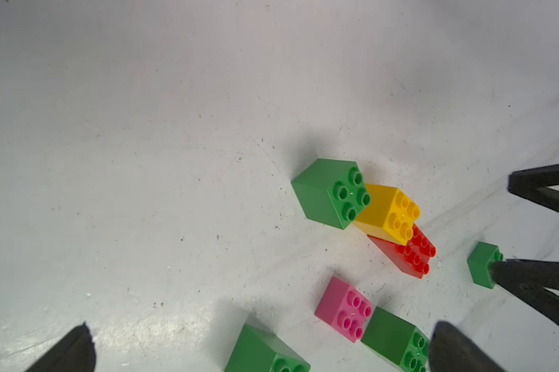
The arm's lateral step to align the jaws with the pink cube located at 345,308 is 3 inches to the right.
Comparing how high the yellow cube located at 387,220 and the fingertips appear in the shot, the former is higher.
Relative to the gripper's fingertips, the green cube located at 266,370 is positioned 0 inches to the right, 5 inches down and 2 inches forward.
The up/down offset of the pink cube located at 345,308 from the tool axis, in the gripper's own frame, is 5 inches down.
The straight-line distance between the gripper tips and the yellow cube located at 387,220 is 7 inches.
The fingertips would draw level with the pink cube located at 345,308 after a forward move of 5 inches.
